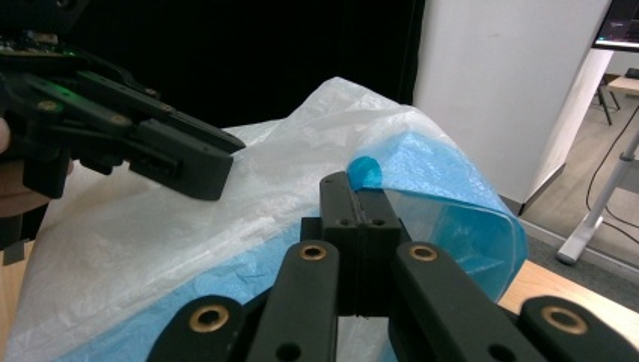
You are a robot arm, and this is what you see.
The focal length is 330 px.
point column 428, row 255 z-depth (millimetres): 72
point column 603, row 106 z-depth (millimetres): 3356
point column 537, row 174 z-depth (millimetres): 1607
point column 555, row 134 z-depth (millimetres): 1554
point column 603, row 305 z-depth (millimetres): 400
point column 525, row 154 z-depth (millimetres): 1579
